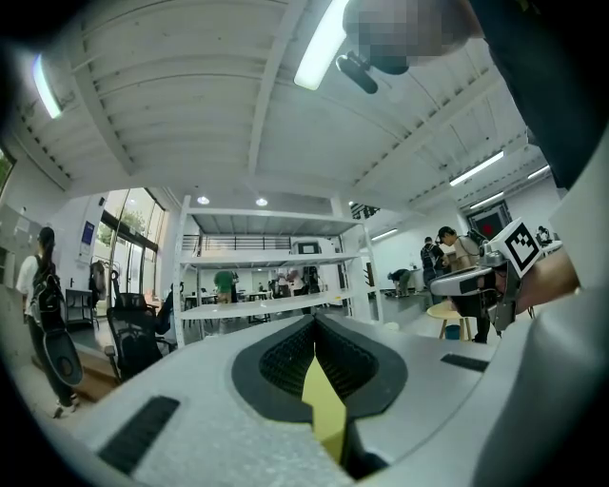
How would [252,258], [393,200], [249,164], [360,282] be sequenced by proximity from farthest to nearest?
[393,200], [360,282], [249,164], [252,258]

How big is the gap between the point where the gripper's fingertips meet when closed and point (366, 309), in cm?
223.7

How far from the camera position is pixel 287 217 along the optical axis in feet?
4.520

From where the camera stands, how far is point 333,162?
2068 mm

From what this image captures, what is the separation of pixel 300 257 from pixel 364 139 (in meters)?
1.797

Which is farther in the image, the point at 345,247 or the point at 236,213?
the point at 345,247

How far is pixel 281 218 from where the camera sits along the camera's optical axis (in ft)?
4.696

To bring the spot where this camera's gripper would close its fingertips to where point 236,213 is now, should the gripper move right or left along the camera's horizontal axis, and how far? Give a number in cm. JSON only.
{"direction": "left", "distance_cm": 65.6}

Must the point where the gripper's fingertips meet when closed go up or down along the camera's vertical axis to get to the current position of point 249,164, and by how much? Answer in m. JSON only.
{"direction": "up", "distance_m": 1.092}

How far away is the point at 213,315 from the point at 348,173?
269.3cm

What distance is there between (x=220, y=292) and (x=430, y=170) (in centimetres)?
556.1

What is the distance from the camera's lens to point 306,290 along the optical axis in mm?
2580

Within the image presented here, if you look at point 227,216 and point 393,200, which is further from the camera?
point 393,200

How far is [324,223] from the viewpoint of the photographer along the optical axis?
165.8cm

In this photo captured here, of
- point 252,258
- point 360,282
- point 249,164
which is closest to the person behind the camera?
point 252,258

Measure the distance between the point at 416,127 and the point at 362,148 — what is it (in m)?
0.839

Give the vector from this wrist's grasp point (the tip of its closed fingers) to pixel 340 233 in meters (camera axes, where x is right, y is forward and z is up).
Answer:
(0.449, 2.040, 0.212)

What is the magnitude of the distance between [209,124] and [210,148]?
37.1 cm

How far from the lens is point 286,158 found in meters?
1.885

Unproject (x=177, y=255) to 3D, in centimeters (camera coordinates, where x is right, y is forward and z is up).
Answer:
(-101.4, 87.4, -8.7)

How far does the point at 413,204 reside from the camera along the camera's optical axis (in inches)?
135.32

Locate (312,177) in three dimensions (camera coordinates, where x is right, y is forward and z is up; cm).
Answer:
(4.4, 232.7, 113.8)

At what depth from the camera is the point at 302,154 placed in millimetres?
1853

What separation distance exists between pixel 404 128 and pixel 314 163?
1391mm

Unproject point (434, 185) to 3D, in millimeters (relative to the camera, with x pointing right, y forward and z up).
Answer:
(3051, 2749, 1429)

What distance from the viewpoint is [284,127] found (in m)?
1.404

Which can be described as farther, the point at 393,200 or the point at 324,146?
the point at 393,200
